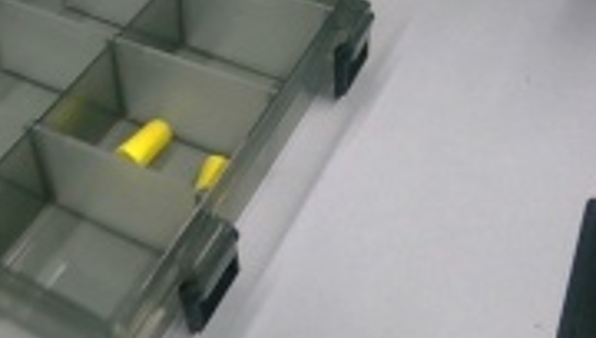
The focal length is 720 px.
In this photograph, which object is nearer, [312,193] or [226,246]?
[226,246]

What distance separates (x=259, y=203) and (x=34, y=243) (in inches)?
3.23

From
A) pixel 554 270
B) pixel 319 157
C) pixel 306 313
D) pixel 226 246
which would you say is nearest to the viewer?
pixel 226 246

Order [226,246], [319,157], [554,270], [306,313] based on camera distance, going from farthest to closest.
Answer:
[319,157] → [554,270] → [306,313] → [226,246]

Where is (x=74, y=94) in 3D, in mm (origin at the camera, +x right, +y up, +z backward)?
(-77, 26, -238)

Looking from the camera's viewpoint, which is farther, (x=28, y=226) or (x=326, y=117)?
(x=326, y=117)

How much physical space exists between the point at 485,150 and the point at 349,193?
5.7 centimetres

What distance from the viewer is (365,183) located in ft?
0.900

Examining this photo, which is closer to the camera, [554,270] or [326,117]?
[554,270]

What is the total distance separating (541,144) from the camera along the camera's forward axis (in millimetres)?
296

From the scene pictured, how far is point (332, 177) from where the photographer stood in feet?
0.902

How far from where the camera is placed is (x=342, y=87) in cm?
29.0

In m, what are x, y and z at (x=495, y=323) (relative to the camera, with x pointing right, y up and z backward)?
(0.060, -0.049, -0.244)

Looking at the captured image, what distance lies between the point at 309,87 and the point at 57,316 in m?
0.134

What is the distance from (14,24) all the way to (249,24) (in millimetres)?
93

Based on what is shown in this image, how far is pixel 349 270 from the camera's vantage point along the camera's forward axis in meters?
0.250

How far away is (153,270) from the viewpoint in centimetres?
19.3

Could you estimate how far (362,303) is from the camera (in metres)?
0.243

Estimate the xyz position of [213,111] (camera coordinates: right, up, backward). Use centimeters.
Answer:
(-3.1, 2.1, -25.7)

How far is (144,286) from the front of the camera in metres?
0.190

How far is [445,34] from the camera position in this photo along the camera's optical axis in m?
0.333

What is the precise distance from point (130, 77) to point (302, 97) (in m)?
0.065

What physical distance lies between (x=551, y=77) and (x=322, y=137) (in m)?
0.101
